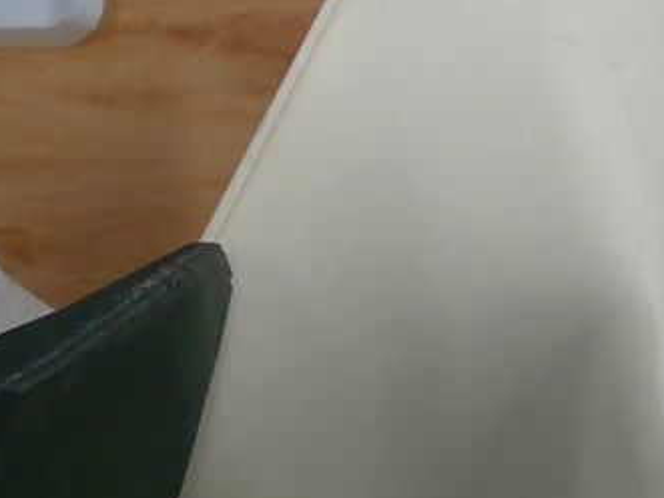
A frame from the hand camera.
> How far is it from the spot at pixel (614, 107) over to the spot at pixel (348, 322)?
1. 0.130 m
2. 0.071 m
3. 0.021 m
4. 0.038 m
2
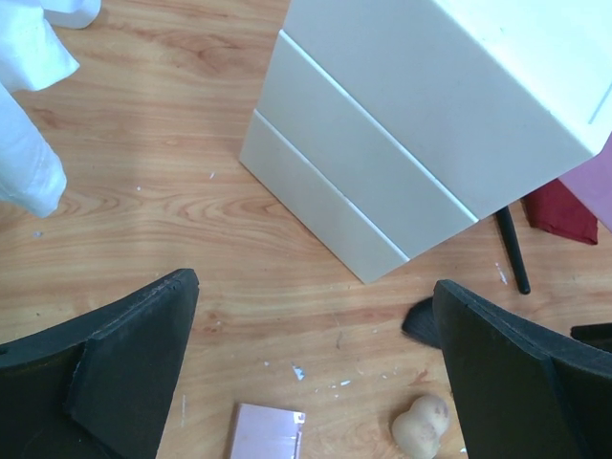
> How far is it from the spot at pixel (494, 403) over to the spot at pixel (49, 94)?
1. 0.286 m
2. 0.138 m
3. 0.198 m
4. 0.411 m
4
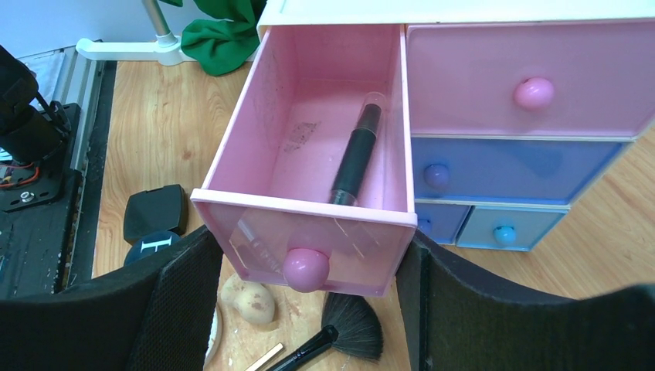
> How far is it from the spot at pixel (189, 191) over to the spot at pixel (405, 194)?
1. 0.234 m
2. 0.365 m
2
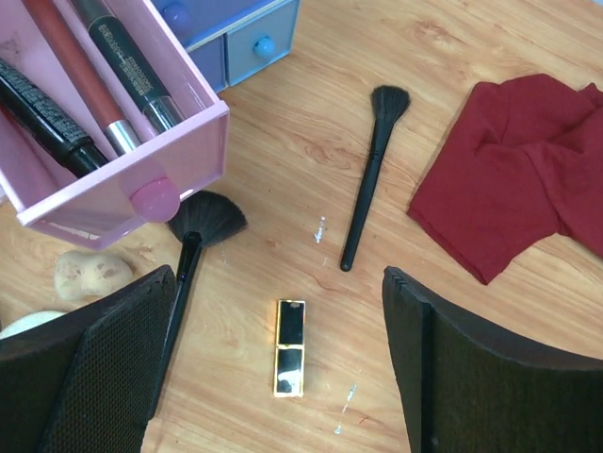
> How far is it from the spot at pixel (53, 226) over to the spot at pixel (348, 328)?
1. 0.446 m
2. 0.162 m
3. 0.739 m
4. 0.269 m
4
